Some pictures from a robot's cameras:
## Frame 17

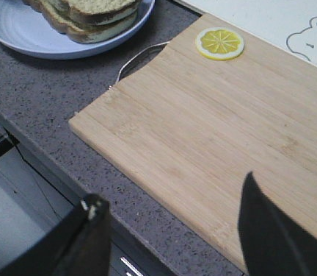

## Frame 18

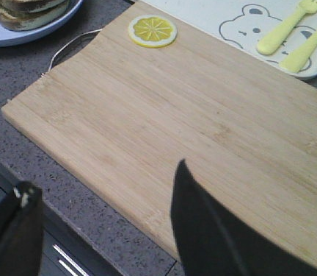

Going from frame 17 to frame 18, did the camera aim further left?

No

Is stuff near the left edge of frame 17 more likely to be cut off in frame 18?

Yes

